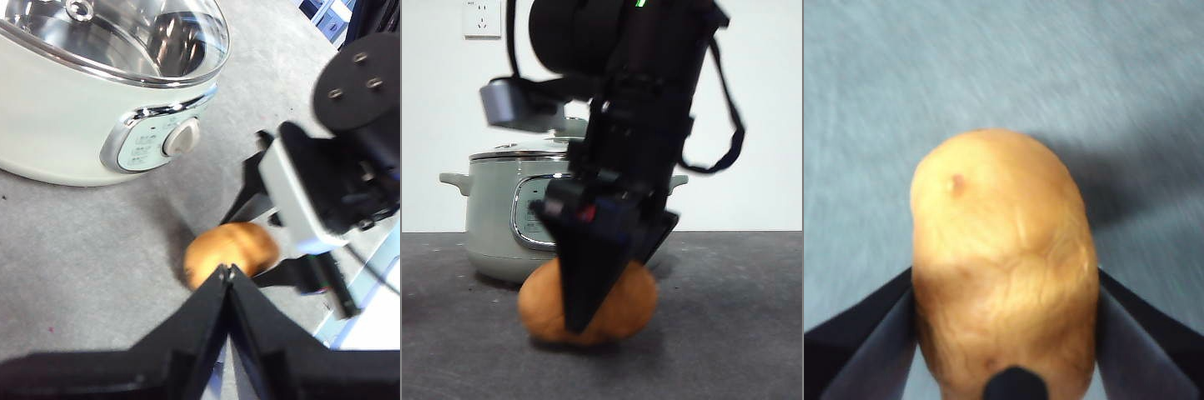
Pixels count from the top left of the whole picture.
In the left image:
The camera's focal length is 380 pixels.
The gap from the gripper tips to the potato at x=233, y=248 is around 18 centimetres.
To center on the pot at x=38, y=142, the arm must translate left.
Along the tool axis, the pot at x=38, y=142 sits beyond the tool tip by 15 centimetres.
